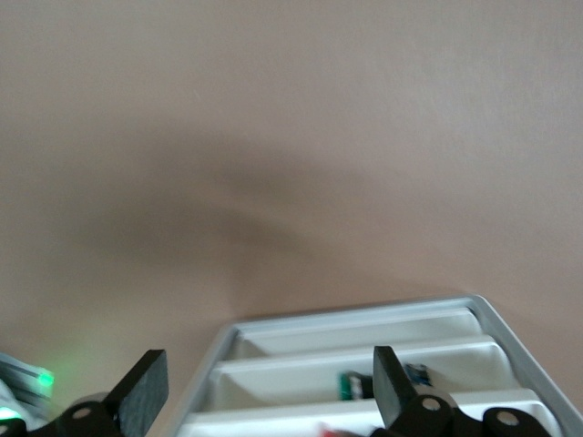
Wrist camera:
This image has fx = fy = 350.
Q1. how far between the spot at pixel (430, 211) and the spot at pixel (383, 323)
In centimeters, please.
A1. 12.5

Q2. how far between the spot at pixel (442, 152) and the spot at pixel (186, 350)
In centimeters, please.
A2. 37.9

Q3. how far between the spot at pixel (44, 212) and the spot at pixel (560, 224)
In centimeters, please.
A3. 56.2

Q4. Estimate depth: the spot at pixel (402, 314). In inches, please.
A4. 14.6

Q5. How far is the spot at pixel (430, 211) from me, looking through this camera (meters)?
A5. 0.351

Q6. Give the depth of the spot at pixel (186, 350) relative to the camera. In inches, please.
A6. 17.7

